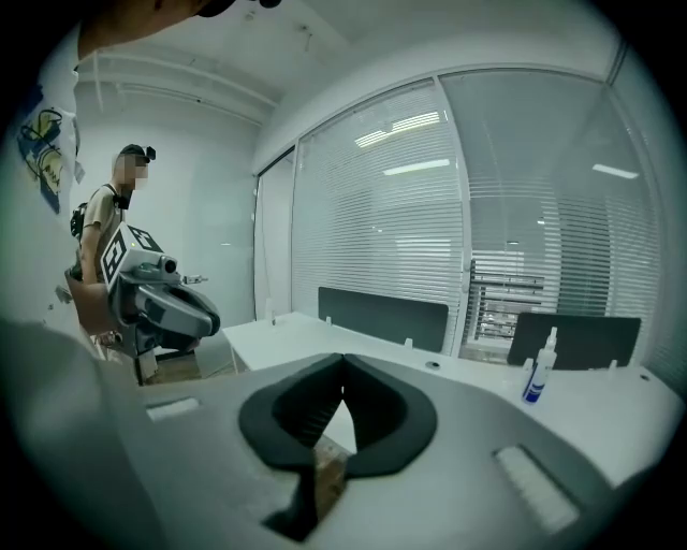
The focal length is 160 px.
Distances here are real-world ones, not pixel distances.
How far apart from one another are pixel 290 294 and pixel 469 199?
54.04 inches

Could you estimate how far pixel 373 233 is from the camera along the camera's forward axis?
0.88 metres

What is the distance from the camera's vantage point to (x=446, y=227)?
0.66m

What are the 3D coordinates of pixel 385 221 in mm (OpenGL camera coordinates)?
(221, 279, -834)

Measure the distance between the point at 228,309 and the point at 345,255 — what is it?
5.707 feet

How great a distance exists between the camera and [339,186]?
1.01 m

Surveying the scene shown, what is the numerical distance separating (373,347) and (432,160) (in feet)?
3.27

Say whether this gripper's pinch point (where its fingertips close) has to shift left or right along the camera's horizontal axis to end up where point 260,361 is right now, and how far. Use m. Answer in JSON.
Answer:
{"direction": "left", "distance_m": 0.353}

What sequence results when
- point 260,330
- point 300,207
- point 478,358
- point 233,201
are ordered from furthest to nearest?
point 233,201, point 300,207, point 260,330, point 478,358

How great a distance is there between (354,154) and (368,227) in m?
0.54

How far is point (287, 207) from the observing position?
1.41 meters

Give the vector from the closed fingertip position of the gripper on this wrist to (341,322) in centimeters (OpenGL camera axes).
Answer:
(-1.2, -25.8, -88.5)

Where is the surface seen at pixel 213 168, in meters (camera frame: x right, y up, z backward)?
(-1.678, 1.343, -1.498)

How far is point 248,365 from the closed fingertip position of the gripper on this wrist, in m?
0.68

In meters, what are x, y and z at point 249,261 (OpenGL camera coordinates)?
(-1.254, 0.157, -1.947)

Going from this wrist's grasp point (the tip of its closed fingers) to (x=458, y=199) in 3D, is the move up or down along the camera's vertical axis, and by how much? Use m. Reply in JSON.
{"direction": "up", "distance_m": 0.393}

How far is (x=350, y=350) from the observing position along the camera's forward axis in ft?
2.39

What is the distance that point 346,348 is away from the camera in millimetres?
748

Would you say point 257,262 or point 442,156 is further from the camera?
point 257,262

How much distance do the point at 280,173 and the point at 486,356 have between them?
218.8cm

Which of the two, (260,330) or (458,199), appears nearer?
(458,199)

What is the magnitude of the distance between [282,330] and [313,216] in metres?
0.82

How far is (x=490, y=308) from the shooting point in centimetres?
54.3

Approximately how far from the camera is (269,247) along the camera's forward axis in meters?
1.61

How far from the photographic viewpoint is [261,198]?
5.834 feet

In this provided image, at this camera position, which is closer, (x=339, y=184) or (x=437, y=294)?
(x=437, y=294)

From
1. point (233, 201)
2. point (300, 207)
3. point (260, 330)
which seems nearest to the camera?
point (260, 330)
